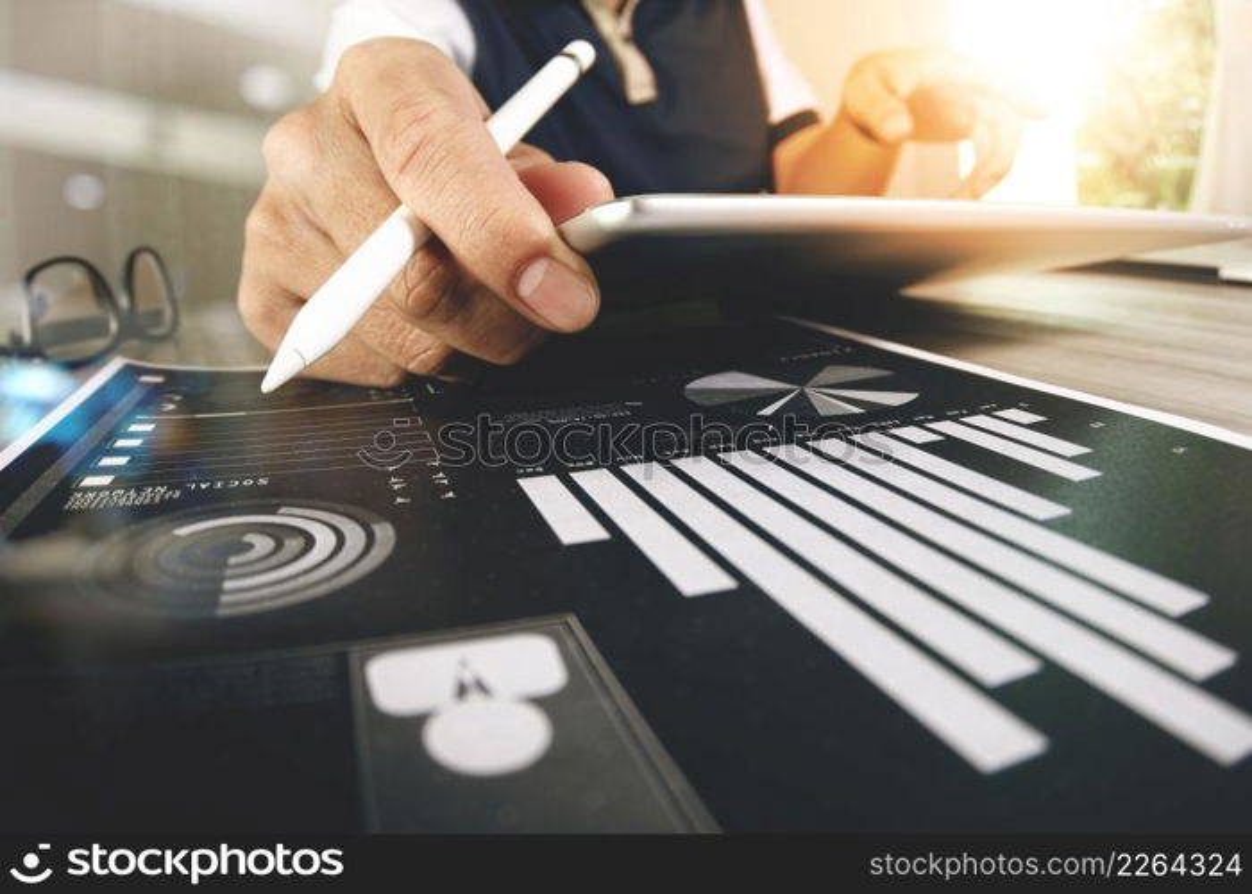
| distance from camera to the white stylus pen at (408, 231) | 0.397 metres |
